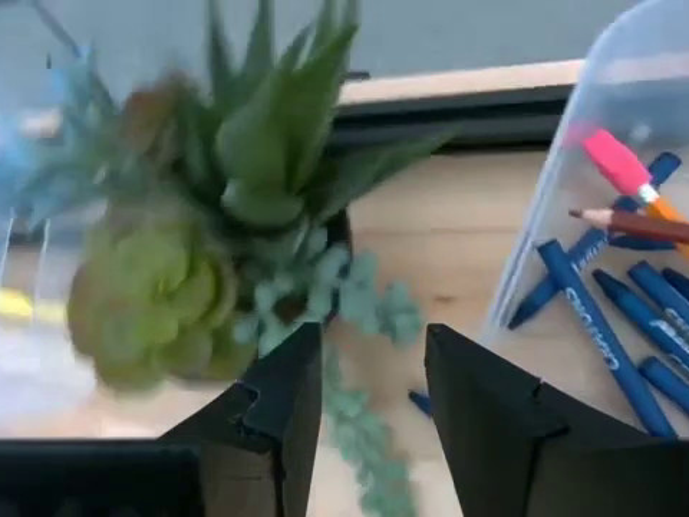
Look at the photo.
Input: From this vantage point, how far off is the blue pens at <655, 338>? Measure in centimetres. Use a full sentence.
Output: In this image, the depth of the blue pens at <655, 338> is roughly 17 centimetres.
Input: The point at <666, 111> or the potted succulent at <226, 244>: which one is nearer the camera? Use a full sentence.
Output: Looking at the point at <666, 111> and the potted succulent at <226, 244>, what sits nearer the lens is the potted succulent at <226, 244>.
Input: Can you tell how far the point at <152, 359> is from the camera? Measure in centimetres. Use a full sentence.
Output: The z-distance from the camera to the point at <152, 359> is 15 centimetres.
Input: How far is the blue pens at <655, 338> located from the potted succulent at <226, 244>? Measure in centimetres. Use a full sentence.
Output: In the real scene, the blue pens at <655, 338> and the potted succulent at <226, 244> are separated by 16 centimetres, point to point.
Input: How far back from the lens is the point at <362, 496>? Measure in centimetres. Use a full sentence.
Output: The distance between the lens and the point at <362, 496> is 19 centimetres.
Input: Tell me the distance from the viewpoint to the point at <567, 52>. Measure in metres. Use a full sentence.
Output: The camera sees the point at <567, 52> at a depth of 0.21 metres.
